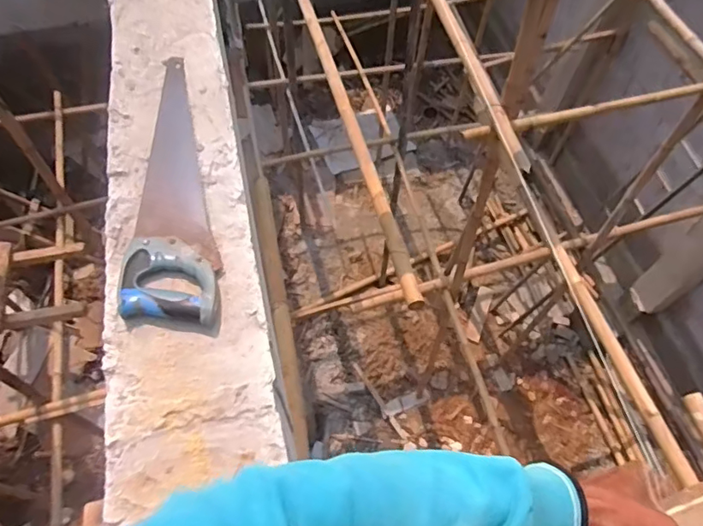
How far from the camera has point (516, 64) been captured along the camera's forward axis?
2.095m

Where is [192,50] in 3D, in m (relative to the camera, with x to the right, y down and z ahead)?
(-0.287, -0.382, 0.957)

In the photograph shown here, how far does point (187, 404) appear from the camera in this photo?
653 millimetres

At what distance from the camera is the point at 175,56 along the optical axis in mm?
954

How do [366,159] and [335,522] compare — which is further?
[366,159]

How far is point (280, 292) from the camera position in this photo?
1.817m

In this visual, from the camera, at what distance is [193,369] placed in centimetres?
68.7

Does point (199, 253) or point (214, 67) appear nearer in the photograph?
point (199, 253)

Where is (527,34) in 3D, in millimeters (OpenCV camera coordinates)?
(666, -863, 1994)

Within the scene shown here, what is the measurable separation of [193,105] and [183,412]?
0.518 m

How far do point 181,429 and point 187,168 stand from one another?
1.330ft

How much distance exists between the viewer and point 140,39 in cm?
97.3

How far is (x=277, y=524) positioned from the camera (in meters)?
0.299

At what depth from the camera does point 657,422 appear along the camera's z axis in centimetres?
168.3

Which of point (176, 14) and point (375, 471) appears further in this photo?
point (176, 14)

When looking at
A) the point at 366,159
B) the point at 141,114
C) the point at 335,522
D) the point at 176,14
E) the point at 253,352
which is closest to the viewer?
the point at 335,522

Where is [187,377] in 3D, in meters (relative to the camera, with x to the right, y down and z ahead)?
(-0.209, 0.146, 0.680)

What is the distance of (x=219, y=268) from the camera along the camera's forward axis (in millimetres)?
746

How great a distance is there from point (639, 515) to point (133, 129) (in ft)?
2.779

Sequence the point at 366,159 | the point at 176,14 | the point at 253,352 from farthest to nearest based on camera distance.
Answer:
the point at 366,159 → the point at 176,14 → the point at 253,352

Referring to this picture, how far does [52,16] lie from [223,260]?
3.312 feet

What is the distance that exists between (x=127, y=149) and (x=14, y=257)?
1.447m

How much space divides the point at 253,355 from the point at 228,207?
0.241 metres
